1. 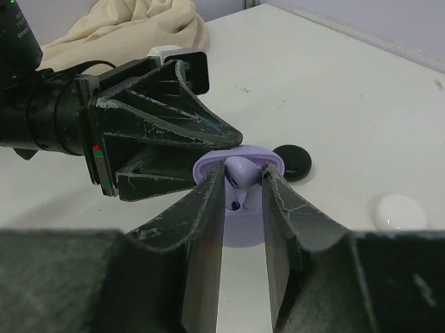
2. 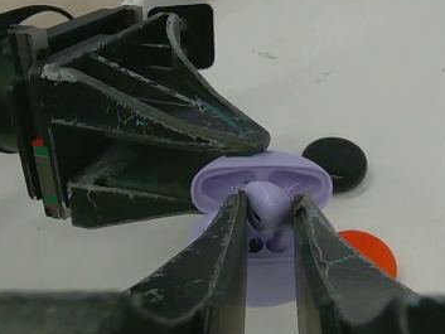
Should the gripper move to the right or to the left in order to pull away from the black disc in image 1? left
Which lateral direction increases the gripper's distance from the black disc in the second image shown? left
